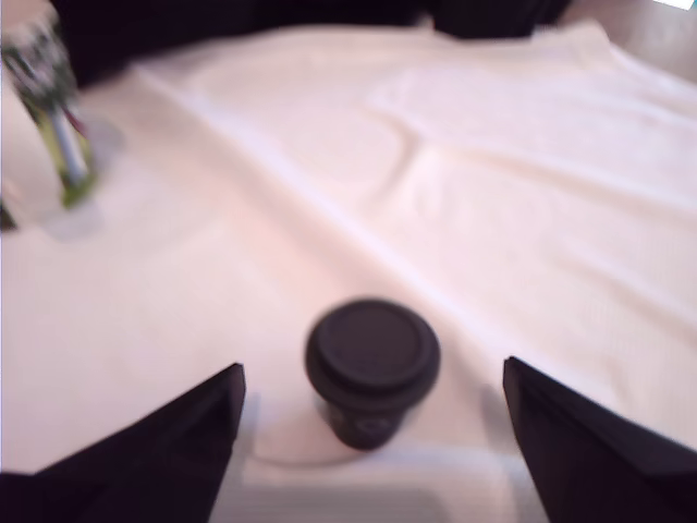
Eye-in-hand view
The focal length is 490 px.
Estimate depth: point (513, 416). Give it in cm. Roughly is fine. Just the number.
12
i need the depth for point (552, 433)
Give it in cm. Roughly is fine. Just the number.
10
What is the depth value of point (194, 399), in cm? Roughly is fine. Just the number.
11
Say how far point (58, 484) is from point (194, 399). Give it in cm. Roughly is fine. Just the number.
4
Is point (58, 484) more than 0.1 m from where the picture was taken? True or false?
False.
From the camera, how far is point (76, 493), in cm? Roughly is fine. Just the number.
7
